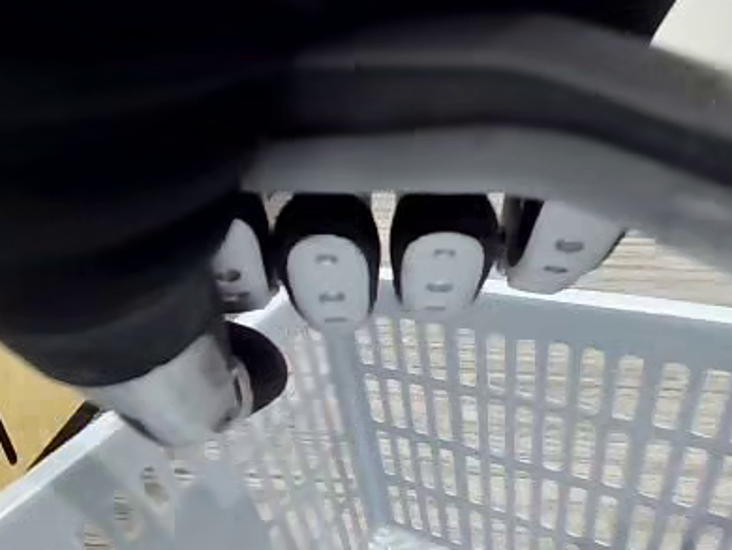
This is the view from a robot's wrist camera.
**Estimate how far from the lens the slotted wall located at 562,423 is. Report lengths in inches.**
10.3 inches

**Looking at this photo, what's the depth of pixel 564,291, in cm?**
24.1 centimeters

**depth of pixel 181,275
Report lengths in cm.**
6.6 centimeters

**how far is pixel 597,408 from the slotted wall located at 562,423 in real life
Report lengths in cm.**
1.9 centimeters

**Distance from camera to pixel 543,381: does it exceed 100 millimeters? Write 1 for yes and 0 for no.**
1

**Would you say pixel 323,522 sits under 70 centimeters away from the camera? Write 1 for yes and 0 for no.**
1

